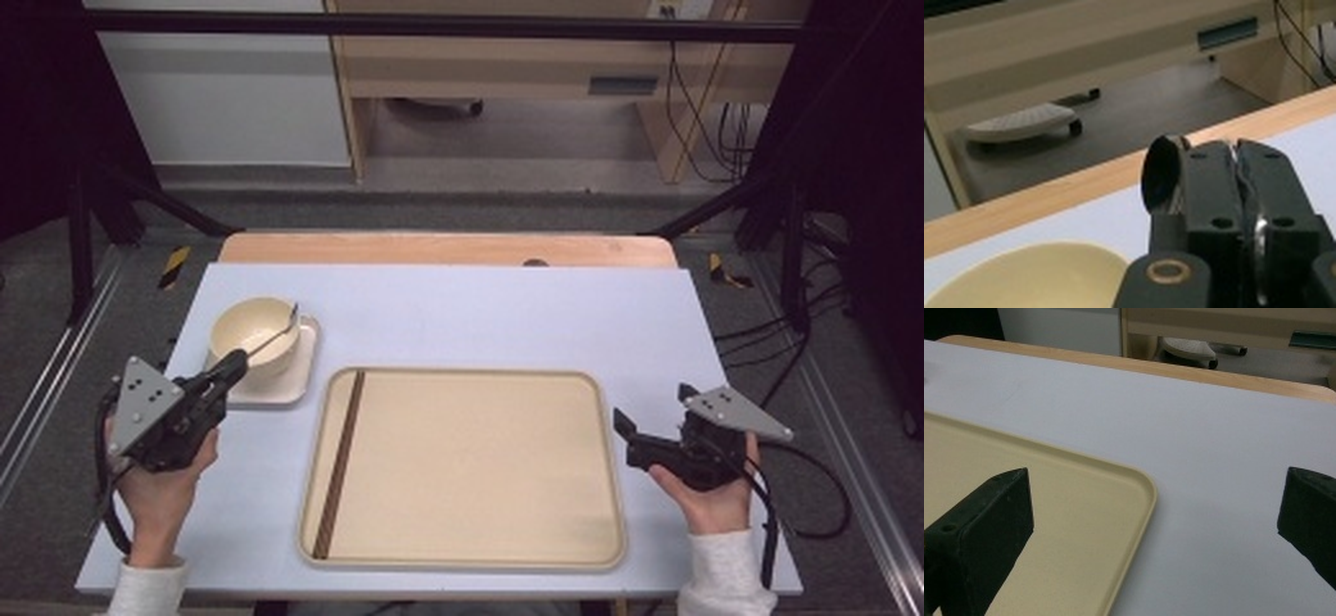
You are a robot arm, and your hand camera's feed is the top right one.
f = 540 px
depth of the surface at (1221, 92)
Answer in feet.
about 7.0 feet
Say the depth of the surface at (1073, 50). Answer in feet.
about 4.8 feet
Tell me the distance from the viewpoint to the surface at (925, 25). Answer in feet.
about 4.3 feet
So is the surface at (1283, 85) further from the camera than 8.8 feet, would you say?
no
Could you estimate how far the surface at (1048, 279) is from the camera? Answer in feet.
about 1.0 feet
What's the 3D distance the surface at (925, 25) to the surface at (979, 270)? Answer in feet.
about 3.8 feet
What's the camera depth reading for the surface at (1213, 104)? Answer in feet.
about 6.7 feet
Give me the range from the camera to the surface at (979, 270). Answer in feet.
about 1.0 feet
